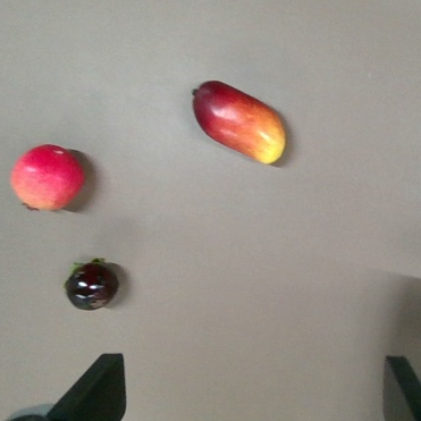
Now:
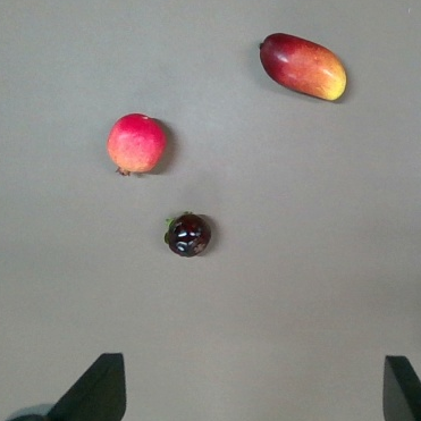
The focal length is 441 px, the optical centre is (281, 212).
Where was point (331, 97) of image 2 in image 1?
[265, 160]
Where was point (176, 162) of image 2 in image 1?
[94, 202]
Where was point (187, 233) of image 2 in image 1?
[88, 285]
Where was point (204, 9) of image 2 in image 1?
[146, 41]
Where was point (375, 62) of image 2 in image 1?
[323, 127]
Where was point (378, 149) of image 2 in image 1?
[314, 224]
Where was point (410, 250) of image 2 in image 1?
[334, 341]
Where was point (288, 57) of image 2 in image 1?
[219, 110]
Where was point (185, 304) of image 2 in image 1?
[84, 356]
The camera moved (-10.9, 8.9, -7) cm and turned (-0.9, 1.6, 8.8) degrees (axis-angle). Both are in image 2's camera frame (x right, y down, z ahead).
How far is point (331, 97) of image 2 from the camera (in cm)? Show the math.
Match in image 1: (265, 160)
Lens distortion: small
Without the rotation = (265, 160) rotated by (0.9, -1.6, -8.8) degrees = (244, 157)
Disparity in x = 244 − 331 = -87 px
Pixels from centre = 244 − 281 = -37 px
Depth = (focal length × move right − pixels from centre × move ahead) ÷ disparity = (441 × (-10.9) − (-37) × (-7)) ÷ (-87) = (-4806.9 − 259) ÷ (-87) = -5065.9 ÷ (-87) = 58.2 cm
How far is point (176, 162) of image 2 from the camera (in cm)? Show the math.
Match in image 1: (94, 202)
Lens distortion: small
Without the rotation = (94, 202) rotated by (0.9, -1.6, -8.8) degrees = (79, 225)
Disparity in x = 79 − 176 = -97 px
Pixels from centre = 79 − 281 = -202 px
Depth = (focal length × move right − pixels from centre × move ahead) ÷ disparity = (441 × (-10.9) − (-202) × (-7)) ÷ (-97) = (-4806.9 − 1414) ÷ (-97) = -6220.9 ÷ (-97) = 64.1 cm
